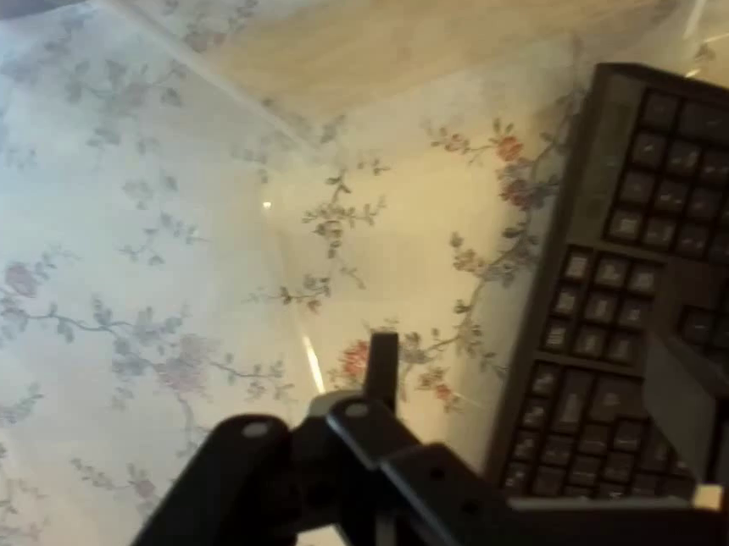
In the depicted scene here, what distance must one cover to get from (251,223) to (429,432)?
174mm

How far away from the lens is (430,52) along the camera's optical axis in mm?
363

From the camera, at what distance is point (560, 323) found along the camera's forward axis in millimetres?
325

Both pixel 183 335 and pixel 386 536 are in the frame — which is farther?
pixel 183 335

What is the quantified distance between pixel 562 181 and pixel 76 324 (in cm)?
32.6

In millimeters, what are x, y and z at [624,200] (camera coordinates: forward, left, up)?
(310, -133, 37)

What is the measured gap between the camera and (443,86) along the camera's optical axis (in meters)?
0.363

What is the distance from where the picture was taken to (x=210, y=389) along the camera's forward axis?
42.0cm

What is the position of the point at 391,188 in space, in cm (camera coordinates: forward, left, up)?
(37.6, -1.7, 5.1)

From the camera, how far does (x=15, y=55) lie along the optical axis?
0.438 meters

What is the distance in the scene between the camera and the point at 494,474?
0.346 metres

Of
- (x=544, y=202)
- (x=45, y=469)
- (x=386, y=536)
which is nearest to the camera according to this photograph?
(x=386, y=536)

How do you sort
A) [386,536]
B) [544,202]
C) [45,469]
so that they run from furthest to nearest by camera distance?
1. [45,469]
2. [544,202]
3. [386,536]

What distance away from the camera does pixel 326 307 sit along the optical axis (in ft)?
1.294

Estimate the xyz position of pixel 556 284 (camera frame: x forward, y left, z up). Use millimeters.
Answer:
(323, -102, -6)

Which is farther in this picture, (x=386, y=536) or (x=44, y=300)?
(x=44, y=300)

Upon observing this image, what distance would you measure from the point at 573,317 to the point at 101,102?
1.064ft

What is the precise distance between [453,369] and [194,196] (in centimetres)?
19.7

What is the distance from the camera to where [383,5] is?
14.47 inches

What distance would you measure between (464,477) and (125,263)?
371 millimetres

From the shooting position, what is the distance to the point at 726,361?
312 mm

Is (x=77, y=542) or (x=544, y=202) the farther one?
(x=77, y=542)

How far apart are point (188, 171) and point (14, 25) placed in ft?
0.528
